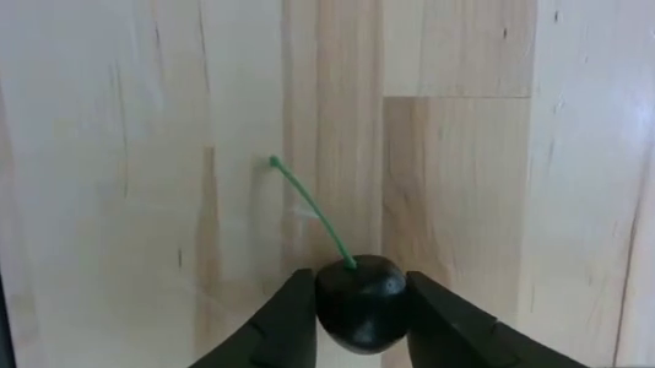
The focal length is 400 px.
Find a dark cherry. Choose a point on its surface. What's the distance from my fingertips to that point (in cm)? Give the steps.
Where the fingertips would meet: at (369, 288), depth ≈ 10.9 cm
Dark cherry: at (362, 296), depth ≈ 9.5 cm
Forward = object depth − fingertip depth = 9.5 − 10.9 = -1.4 cm
Right of the fingertips ≈ -0.3 cm
Down from the fingertips ≈ 0.0 cm
Straight-line distance = √(forward² + right² + down²) = √((-1.4)² + (-0.3)² + 0.0²) = 1.4 cm
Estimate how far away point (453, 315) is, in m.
0.078
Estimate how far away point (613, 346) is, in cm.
13.8
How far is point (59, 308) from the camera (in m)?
0.106
